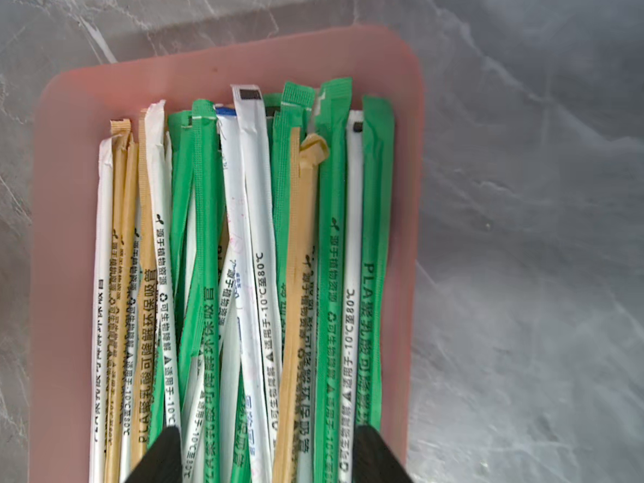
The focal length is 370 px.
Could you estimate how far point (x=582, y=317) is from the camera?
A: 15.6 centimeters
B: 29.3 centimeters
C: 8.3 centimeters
A: 15.6 centimeters

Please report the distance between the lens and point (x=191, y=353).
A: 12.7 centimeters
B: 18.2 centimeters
B: 18.2 centimeters

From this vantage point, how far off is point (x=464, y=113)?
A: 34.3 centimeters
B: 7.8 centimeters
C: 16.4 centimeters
C: 16.4 centimeters

